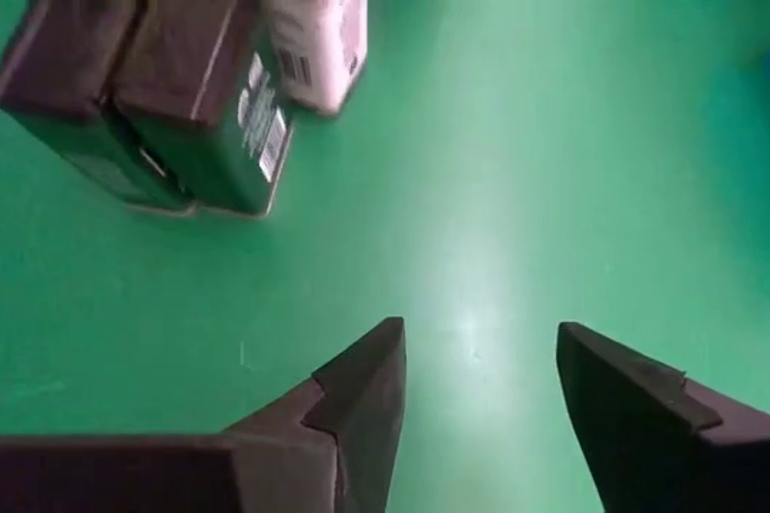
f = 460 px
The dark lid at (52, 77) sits 14.8cm from the gripper's fingertips.
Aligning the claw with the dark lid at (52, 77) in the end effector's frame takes 12.7cm left and 5.8cm up.
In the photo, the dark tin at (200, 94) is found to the left of the gripper.
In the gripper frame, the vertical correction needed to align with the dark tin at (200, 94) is 5.3cm up.
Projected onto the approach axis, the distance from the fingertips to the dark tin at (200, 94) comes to 5.5cm.
